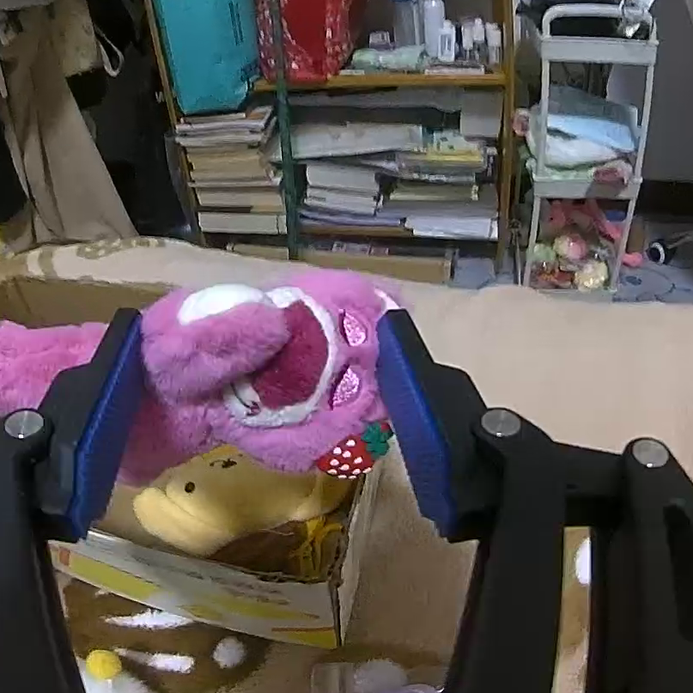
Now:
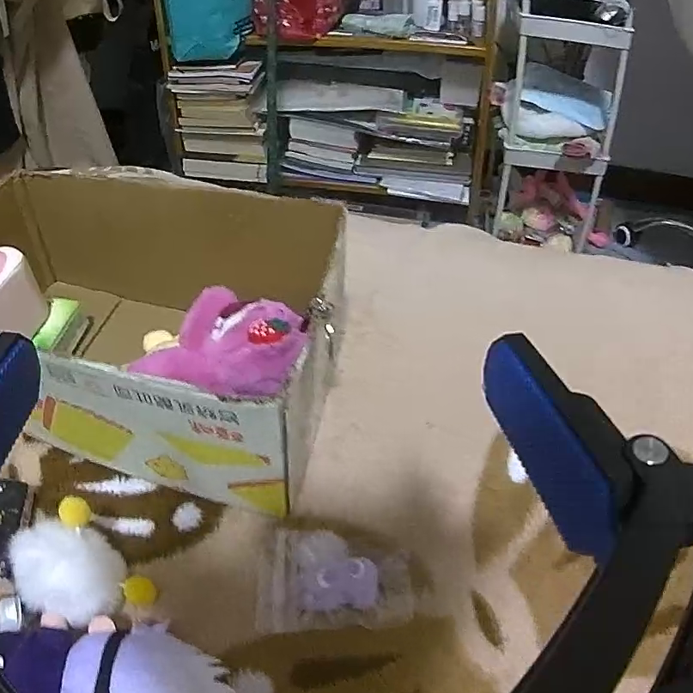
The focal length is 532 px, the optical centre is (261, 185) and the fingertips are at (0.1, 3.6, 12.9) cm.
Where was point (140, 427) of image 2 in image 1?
[170, 585]
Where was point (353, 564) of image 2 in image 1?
out of view
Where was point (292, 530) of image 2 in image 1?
[346, 662]
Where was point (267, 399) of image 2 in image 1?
[316, 575]
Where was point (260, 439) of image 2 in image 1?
[308, 604]
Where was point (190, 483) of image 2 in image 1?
[229, 623]
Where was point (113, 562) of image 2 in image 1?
out of view
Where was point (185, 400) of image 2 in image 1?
[218, 575]
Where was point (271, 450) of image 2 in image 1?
[320, 611]
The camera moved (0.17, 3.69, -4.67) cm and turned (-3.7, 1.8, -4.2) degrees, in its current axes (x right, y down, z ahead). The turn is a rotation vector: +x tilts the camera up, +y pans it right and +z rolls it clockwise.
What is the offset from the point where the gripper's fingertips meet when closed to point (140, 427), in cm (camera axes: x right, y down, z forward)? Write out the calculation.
Match in image 1: (170, 585)
Lens distortion: too large to triangulate
Estimated depth ≈ 22.5 cm
Right of the camera ≈ -5.6 cm
Down from the camera ≈ 11.3 cm
Offset = (right, down, depth) - fingertips = (-5.6, 11.3, 22.5) - (0.1, 3.6, 12.9) = (-5.7, 7.7, 9.6) cm
Is that point where the fingertips would close? no
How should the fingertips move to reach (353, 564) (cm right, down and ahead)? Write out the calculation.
Match in image 1: out of view, so can't triangulate
Estimated depth ≈ 21.3 cm
Right of the camera ≈ 4.6 cm
Down from the camera ≈ 18.9 cm
Offset = (right, down, depth) - fingertips = (4.6, 18.9, 21.3) - (0.1, 3.6, 12.9) = (4.5, 15.3, 8.4) cm
Is that point where the fingertips would close? no
